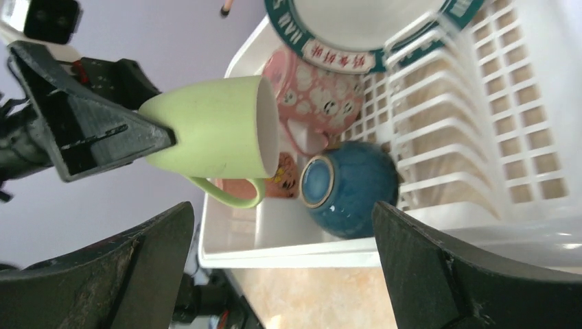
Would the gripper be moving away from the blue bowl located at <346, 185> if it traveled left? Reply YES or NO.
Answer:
YES
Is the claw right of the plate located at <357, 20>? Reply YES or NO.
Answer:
NO
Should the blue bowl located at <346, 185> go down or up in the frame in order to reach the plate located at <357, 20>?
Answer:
up
